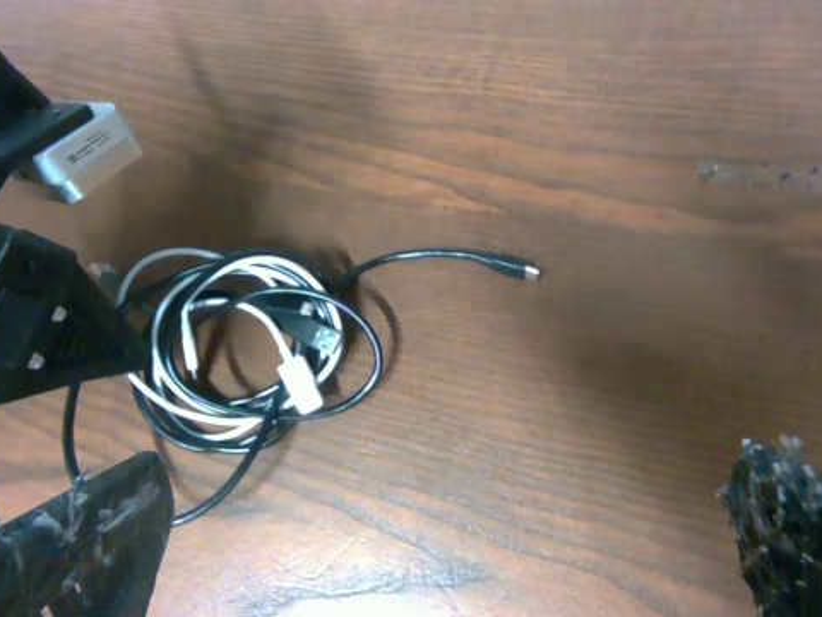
For alignment with the coil seen at (247, 343), the direction of travel is left.
The remaining forward travel before the fingers are even with the coil seen at (247, 343) is 7.7 in.
